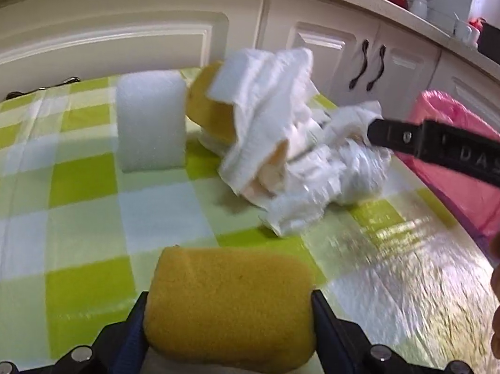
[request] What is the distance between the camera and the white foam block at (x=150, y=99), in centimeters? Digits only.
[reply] 18.4
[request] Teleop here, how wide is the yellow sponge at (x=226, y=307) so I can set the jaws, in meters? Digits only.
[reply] 0.063
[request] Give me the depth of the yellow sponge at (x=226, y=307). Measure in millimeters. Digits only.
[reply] 104
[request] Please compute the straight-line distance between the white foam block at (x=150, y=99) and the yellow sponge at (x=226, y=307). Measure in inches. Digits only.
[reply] 6.0
